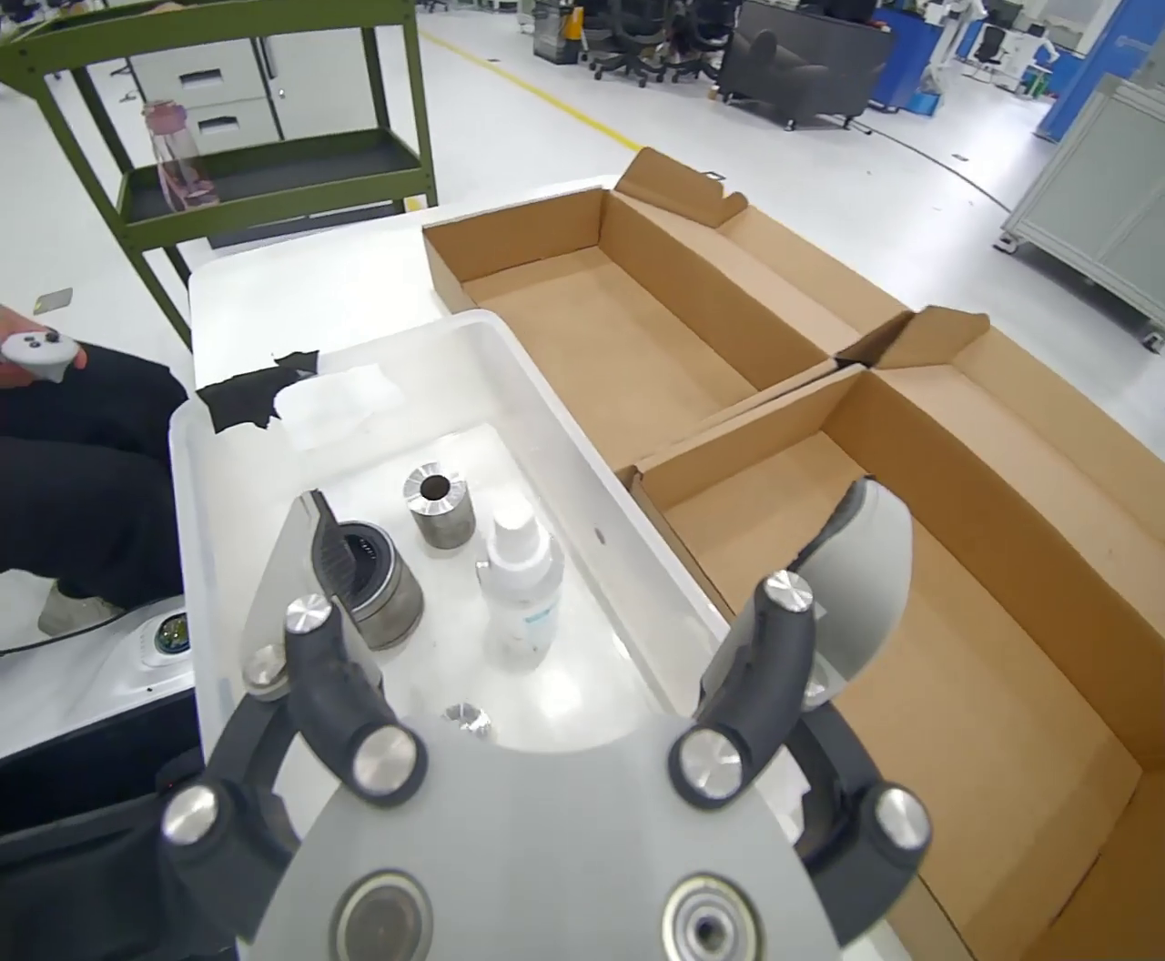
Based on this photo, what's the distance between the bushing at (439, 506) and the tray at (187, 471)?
About 125 mm.
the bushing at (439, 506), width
About 36 mm.
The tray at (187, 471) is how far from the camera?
About 214 mm.
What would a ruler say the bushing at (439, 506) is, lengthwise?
About 60 mm.
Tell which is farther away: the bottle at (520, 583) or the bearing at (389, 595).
The bearing.
